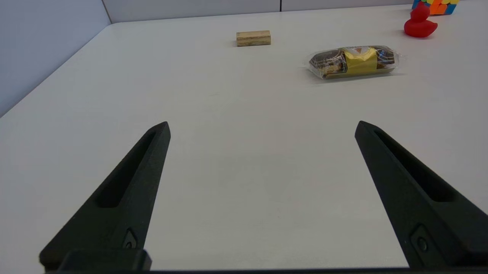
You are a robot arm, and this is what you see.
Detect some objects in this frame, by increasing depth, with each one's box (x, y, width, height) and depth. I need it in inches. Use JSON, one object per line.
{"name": "plastic wrapped snack", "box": [308, 46, 91, 33], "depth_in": 12.7}
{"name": "red rubber duck", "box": [404, 2, 34, 36], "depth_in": 16.2}
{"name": "wooden block", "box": [236, 30, 35, 16], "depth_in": 16.6}

